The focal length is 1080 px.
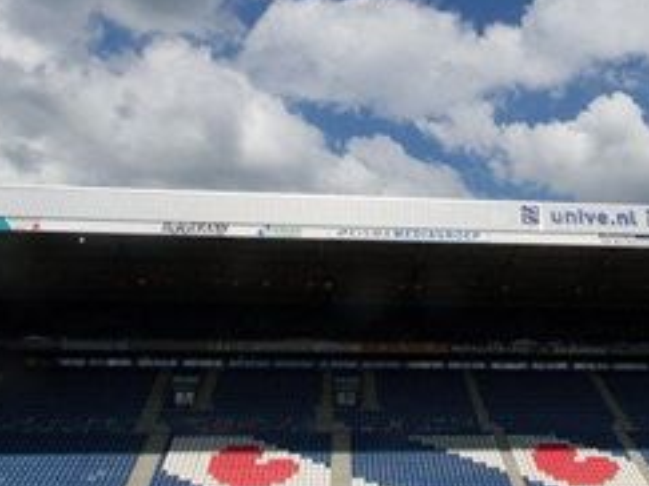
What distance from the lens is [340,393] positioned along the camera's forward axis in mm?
46684

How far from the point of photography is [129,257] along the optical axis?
4177 centimetres

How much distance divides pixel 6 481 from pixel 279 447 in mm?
9438

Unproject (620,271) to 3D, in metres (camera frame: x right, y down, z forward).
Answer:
(11.80, 1.18, 41.93)

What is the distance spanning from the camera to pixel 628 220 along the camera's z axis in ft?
119

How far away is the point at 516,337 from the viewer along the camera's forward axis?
48947 mm

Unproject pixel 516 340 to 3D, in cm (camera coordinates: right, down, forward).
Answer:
(882, 448, 4892)

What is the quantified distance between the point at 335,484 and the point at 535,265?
11.0 m

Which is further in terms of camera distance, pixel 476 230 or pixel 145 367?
pixel 145 367

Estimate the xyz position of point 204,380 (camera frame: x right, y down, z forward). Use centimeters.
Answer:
(-483, 577, 4781)

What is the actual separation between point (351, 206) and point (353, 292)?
35.6 feet

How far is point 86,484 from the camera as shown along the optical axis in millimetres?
40210

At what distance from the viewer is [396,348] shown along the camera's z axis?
4892 cm

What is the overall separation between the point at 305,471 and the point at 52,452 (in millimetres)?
9441

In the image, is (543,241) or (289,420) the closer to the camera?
(543,241)

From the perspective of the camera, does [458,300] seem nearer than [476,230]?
No

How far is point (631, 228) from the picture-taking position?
3632cm

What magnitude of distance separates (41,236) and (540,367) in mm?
22476

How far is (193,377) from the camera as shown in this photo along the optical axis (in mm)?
47979

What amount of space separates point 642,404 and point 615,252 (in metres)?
10.3

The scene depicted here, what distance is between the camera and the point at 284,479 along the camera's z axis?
132 feet
